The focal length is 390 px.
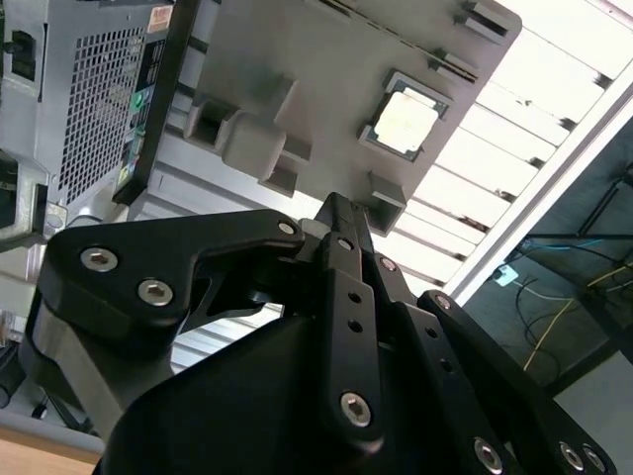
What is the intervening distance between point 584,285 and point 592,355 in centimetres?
42.3

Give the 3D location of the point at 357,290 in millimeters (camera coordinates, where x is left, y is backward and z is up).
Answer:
(-10, -97, -14)

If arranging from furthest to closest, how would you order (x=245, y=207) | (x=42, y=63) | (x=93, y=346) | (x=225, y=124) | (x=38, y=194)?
(x=245, y=207), (x=225, y=124), (x=38, y=194), (x=42, y=63), (x=93, y=346)

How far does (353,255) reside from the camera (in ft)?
0.393

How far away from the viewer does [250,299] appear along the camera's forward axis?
0.111 metres

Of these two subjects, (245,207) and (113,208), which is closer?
(113,208)

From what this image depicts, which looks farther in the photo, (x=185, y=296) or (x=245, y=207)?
(x=245, y=207)

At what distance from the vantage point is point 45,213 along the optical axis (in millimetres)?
230

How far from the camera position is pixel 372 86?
0.324 metres

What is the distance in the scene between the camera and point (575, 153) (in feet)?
1.160

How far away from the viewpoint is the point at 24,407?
192.6 centimetres

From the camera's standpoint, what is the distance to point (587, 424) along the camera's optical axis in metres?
1.586

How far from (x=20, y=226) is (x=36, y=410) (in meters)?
2.411

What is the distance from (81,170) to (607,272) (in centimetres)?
167.0

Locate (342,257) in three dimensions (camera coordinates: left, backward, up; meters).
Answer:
(-0.008, -0.114, -0.006)

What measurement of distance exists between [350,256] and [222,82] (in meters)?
0.266

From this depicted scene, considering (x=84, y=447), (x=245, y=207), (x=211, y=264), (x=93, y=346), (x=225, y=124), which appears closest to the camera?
(x=93, y=346)

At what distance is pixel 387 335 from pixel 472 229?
1.093ft

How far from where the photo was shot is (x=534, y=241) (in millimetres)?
1287

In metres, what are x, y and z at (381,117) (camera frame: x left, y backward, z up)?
(-0.055, -0.323, 0.098)

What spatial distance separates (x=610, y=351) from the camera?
62.46 inches

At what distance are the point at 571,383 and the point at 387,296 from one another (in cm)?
202.9
